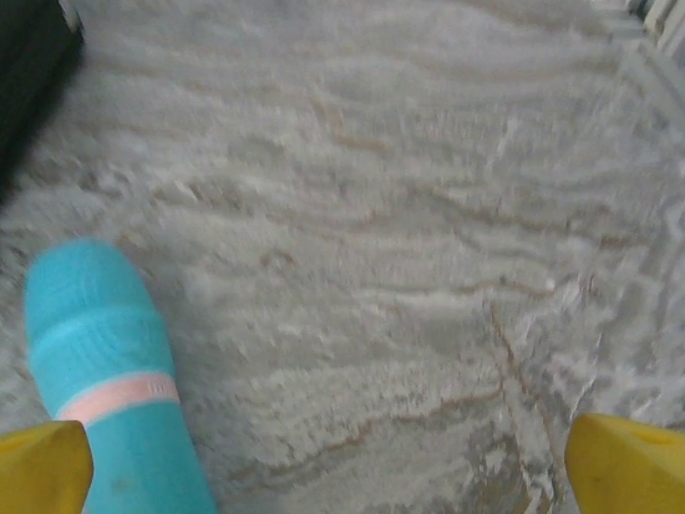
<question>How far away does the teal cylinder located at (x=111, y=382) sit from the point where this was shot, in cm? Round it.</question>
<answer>about 15 centimetres</answer>
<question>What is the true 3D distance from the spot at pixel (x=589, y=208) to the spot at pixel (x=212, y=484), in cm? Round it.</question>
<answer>about 22 centimetres</answer>
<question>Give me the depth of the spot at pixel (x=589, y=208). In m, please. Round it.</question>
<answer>about 0.25 metres</answer>
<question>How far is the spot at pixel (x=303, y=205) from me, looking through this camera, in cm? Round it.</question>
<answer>about 24 centimetres</answer>
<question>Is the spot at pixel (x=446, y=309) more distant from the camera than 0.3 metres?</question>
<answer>no</answer>
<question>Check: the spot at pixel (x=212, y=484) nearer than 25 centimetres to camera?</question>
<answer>yes</answer>
